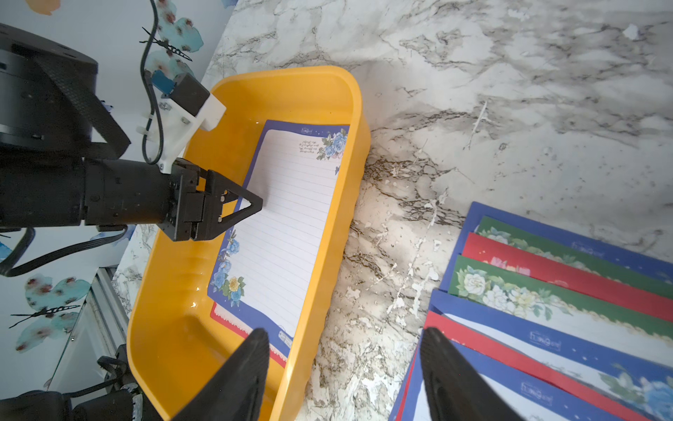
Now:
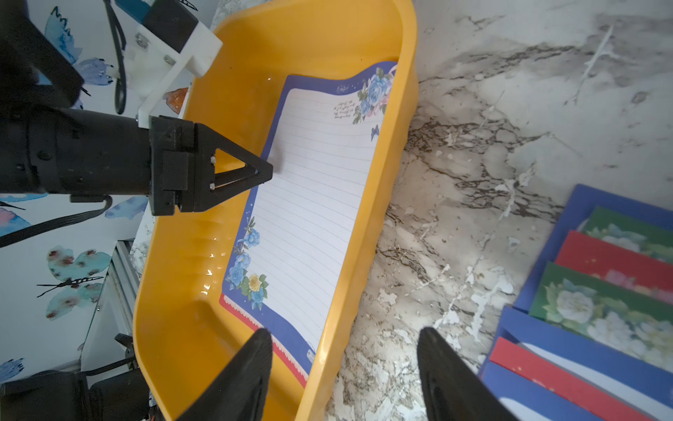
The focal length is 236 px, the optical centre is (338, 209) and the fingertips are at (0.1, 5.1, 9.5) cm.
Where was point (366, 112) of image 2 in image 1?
[330, 155]
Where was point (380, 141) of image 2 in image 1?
[339, 176]
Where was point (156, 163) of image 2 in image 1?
[181, 202]
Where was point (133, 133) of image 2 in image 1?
[159, 178]
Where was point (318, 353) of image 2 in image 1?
[295, 340]
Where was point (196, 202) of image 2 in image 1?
[207, 231]
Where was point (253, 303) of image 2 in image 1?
[232, 301]
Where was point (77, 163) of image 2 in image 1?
[117, 203]
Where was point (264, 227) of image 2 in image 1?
[243, 238]
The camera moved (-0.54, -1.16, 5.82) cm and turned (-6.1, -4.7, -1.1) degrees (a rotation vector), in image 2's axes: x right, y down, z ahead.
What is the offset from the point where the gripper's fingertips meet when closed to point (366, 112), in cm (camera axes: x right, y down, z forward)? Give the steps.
Match in image 1: (330, 155)
Lens distortion: small, but non-square pixels can throw off triangulation
Depth by eye ~ 20.9 cm
Right of the camera ~ 2.5 cm
Down from the camera ~ -7.9 cm
Offset = (right, down, depth) - fingertips = (2.5, -7.9, 20.9) - (0.1, 5.1, 9.5) = (2.4, -13.0, 11.4) cm
Is that point where the fingertips would close? no
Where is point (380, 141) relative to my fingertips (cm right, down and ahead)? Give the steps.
Match in image 1: (339, 176)
Lens distortion: small
With the camera's turn undone = (339, 176) rotated by (6.1, 4.7, 1.1) degrees = (360, 150)
Parallax in x = 360 - 380 = -20 px
Pixels from centre = 360 - 338 = 22 px
Depth = (focal length * move right - pixels from centre * move ahead) / parallax = (236 * (-0.54) - 22 * 5.82) / (-20) = (-127.44 - 128.04) / (-20) = -255.48 / (-20) = 12.8 cm
Right of the camera ~ 2.3 cm
Down from the camera ~ -3.4 cm
Offset = (right, down, depth) - fingertips = (2.3, -3.4, 12.8) - (0.1, 5.1, 9.5) = (2.2, -8.5, 3.3) cm
Is that point where the fingertips would close? no
